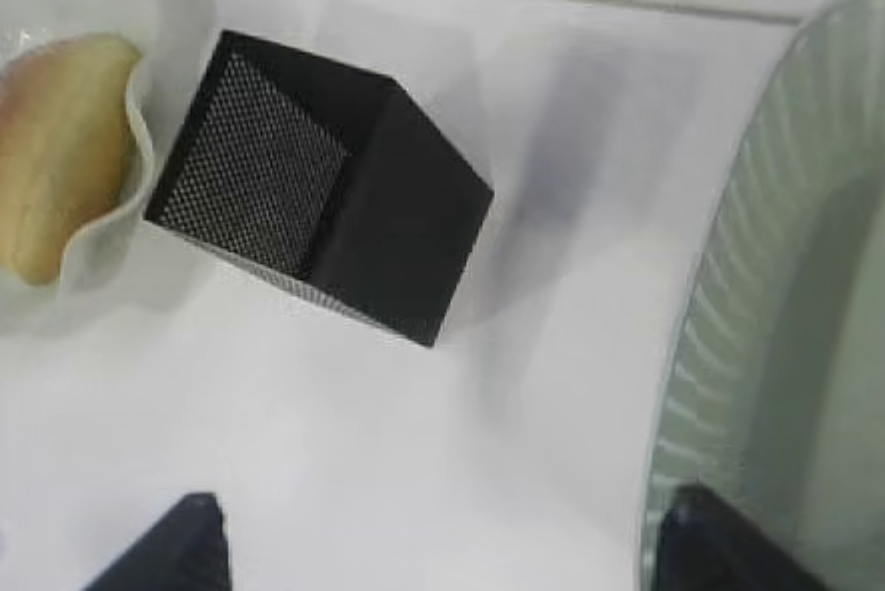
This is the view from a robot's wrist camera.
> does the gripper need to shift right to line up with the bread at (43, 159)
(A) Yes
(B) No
(B)
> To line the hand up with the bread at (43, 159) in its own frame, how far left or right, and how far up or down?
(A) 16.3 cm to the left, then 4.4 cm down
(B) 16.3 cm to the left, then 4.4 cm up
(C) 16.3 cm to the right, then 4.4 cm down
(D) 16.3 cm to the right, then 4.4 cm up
(A)
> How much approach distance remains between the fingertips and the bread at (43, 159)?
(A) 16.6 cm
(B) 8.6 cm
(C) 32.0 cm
(C)
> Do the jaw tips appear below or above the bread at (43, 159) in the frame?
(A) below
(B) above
(A)
